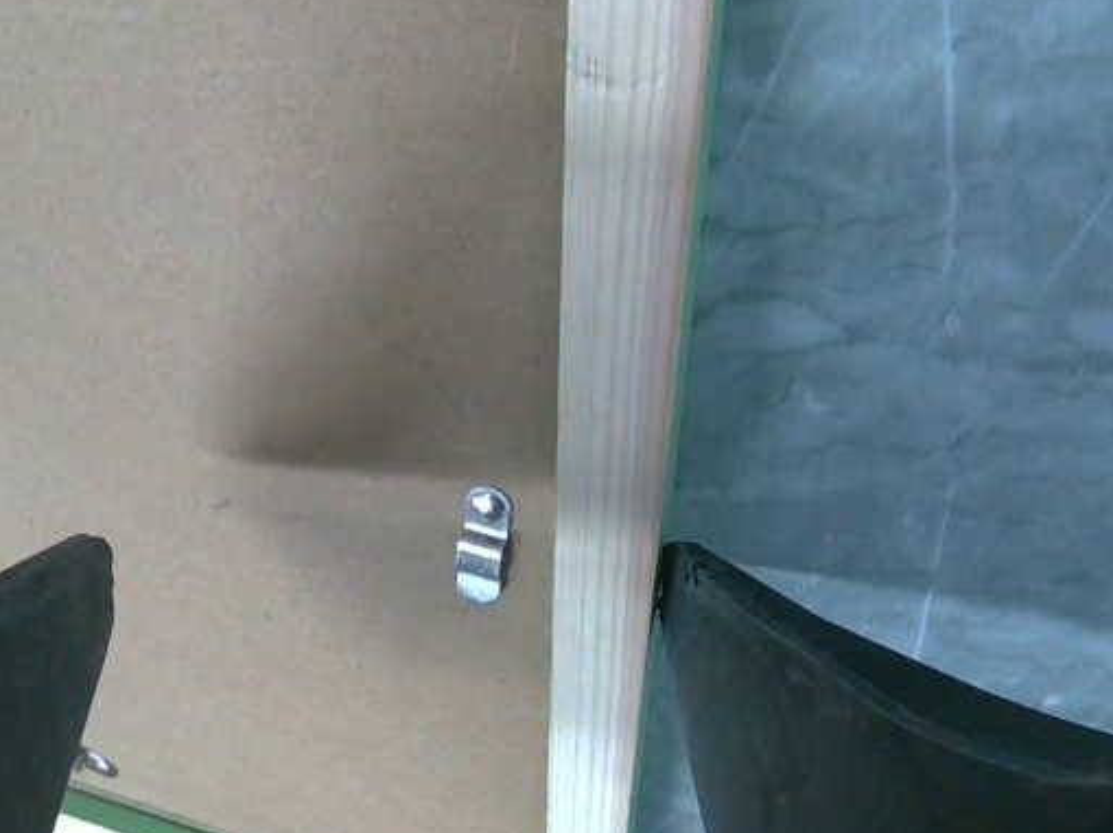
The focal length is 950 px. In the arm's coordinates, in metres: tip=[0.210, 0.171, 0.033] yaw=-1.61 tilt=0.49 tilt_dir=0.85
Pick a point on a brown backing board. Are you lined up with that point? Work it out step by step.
Brown backing board: pixel (16, 232)
Where the gripper would land: (417, 504)
Error right in the picture ≈ -0.075 m
Error up in the picture ≈ 0.038 m
Picture right, in the arm's axes = (cos(yaw), sin(yaw)) = (cos(-1.61), sin(-1.61)) = (-0.039, -0.999)
Picture up, in the arm's axes = (-sin(yaw), cos(yaw)) = (0.999, -0.039)
Move = error right × picture right + error up × picture up = -0.075 × (-0.039, -0.999) + 0.038 × (0.999, -0.039) = (0.041, 0.073) m
New position = tip + move = (0.210, 0.171) + (0.041, 0.073) = (0.251, 0.244) m
Length of the move = √(0.041² + 0.073²) = 0.084 m
Lined up (within 0.02 m)? 0.084 ≥ 0.02, so no
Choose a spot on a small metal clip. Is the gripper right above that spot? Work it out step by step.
Small metal clip: pixel (486, 501)
Where the gripper would land: (417, 504)
Error right in the picture ≈ 0.013 m
Error up in the picture ≈ 0.005 m
Picture right, in the arm's axes = (cos(yaw), sin(yaw)) = (cos(-1.61), sin(-1.61)) = (-0.039, -0.999)
Picture up, in the arm's axes = (-sin(yaw), cos(yaw)) = (0.999, -0.039)
Move = error right × picture right + error up × picture up = 0.013 × (-0.039, -0.999) + 0.005 × (0.999, -0.039) = (0.004, -0.013) m
New position = tip + move = (0.210, 0.171) + (0.004, -0.013) = (0.214, 0.158) m
Length of the move = √(0.004² + (-0.013)²) = 0.014 m
Lined up (within 0.02 m)? 0.014 < 0.02, so yes
